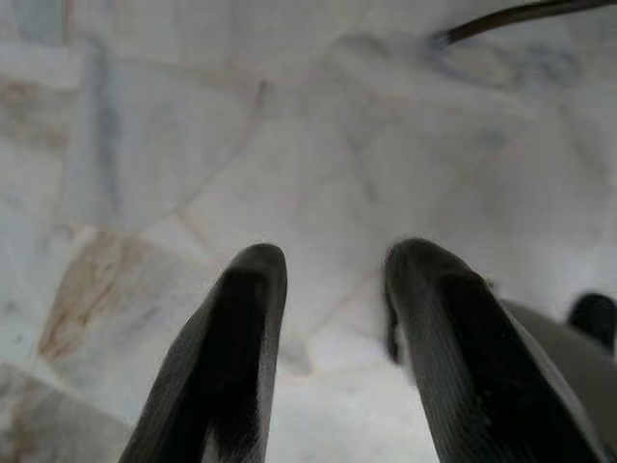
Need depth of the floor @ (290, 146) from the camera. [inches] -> About 26.7 in from the camera.
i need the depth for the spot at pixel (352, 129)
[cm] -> Roughly 66.2 cm.
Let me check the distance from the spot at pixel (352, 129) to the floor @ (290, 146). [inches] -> roughly 4.3 in
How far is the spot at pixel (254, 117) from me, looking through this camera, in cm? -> It's 70.8 cm away.
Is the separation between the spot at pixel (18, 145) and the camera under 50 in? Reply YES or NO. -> YES
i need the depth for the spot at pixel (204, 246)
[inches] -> It's 27.3 in away.
